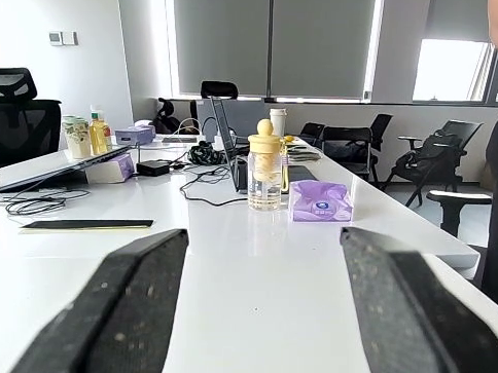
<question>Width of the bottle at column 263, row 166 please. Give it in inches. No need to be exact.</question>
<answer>3</answer>
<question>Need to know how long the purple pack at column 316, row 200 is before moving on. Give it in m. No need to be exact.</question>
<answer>0.12</answer>
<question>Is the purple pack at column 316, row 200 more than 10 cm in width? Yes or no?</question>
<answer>no</answer>
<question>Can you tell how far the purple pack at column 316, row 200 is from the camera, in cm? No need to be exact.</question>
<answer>61</answer>
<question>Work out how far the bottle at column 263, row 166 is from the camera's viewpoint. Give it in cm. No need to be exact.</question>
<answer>64</answer>
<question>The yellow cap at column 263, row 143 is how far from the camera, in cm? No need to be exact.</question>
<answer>62</answer>
